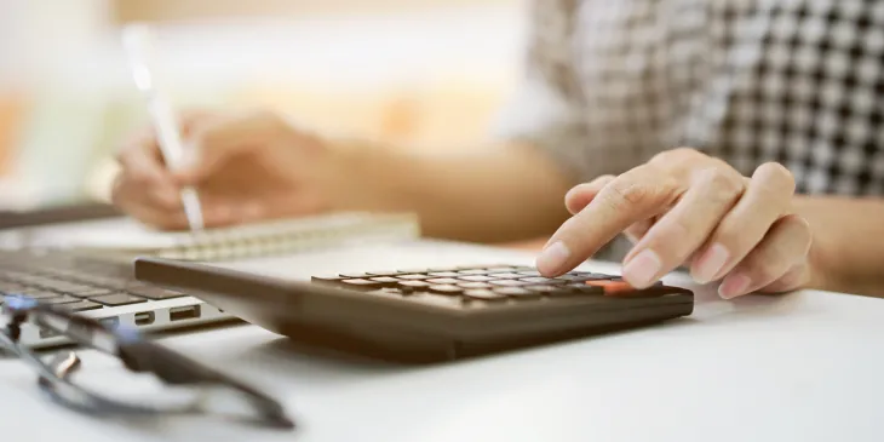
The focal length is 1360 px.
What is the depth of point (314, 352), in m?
0.43
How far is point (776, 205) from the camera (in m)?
0.50
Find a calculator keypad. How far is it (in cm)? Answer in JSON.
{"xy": [487, 285], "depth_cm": 44.5}
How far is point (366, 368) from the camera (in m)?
0.41
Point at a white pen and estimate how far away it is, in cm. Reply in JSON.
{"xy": [159, 114], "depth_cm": 81.7}
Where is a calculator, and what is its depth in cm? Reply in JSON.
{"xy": [425, 306], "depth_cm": 40.3}
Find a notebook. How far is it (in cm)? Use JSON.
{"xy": [231, 237], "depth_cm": 66.6}
